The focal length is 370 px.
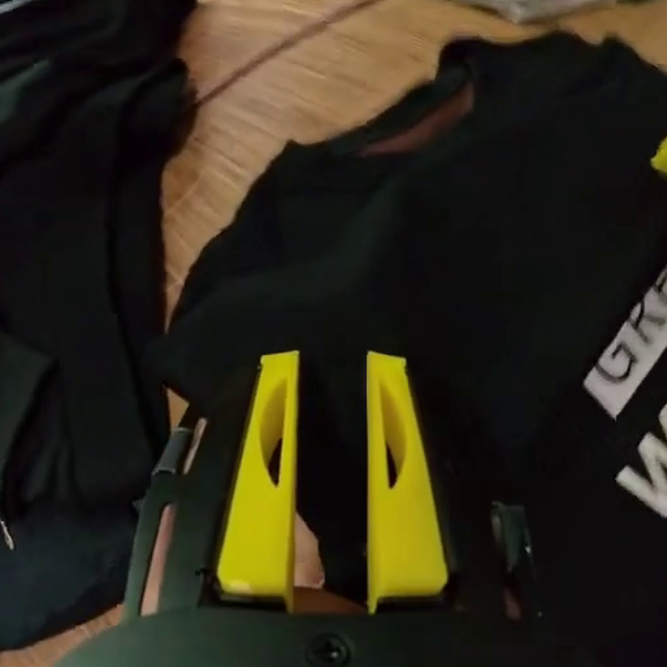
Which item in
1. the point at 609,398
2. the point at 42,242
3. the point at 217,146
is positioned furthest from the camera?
the point at 217,146

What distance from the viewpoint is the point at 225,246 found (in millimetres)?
265

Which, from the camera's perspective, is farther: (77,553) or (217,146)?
(217,146)

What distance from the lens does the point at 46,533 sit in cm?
20.1

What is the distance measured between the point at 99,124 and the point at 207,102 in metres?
0.14

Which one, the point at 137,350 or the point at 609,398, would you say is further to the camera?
the point at 137,350

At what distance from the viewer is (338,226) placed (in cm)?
25.9

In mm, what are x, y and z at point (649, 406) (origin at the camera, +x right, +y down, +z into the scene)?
(203, 41, 181)

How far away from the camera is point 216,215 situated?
30.3 cm

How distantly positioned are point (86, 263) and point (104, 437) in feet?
0.47

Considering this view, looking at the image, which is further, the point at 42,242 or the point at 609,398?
the point at 42,242

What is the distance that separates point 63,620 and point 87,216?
341mm

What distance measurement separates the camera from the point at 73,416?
22.1 cm

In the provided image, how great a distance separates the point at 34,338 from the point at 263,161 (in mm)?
246

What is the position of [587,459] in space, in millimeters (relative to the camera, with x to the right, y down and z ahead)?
(150, 71, 177)

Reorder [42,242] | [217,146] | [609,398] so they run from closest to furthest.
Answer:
[609,398] < [42,242] < [217,146]

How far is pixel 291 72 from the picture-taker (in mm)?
354

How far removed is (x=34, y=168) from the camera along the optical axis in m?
0.25

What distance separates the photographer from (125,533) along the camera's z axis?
0.20 metres

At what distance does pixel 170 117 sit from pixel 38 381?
0.28 m

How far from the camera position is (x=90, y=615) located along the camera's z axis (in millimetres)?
196

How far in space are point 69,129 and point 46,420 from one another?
259 millimetres

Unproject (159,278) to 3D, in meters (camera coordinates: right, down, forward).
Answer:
(-0.145, -0.048, 0.287)
